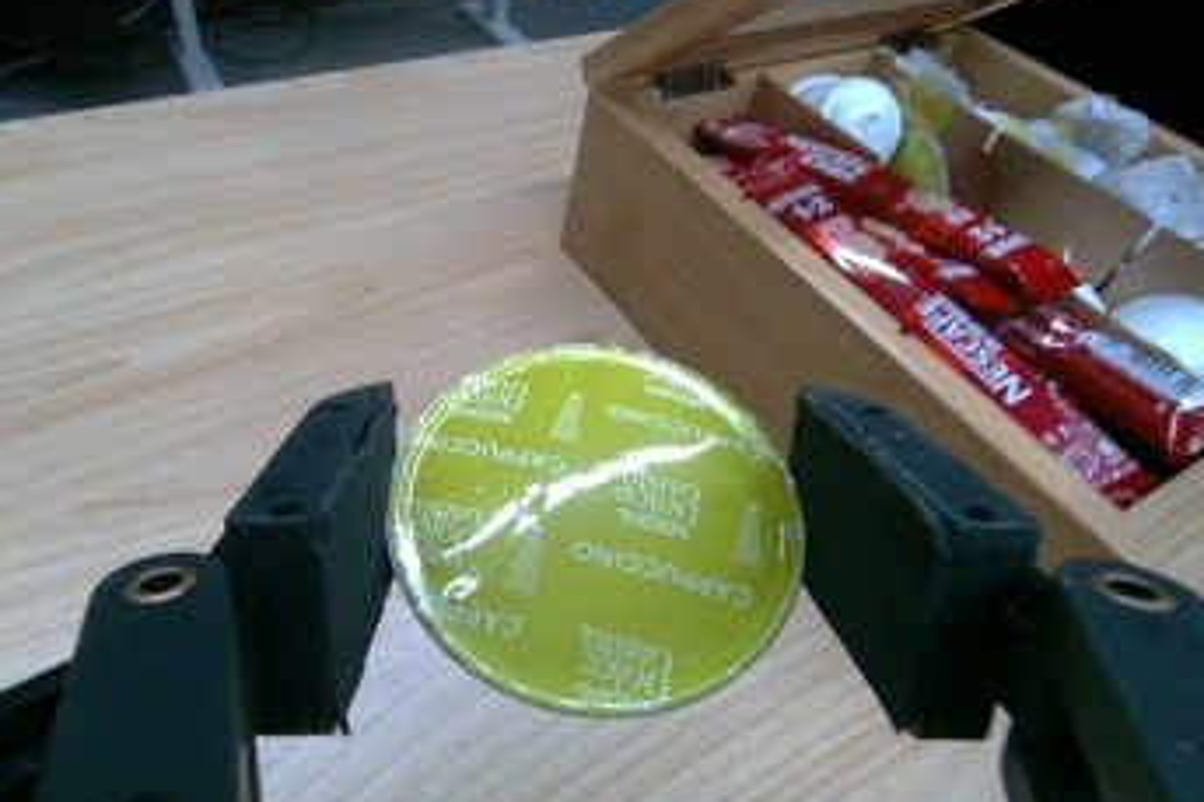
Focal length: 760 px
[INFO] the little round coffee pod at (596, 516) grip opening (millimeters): 46
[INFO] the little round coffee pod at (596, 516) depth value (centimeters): 8.3
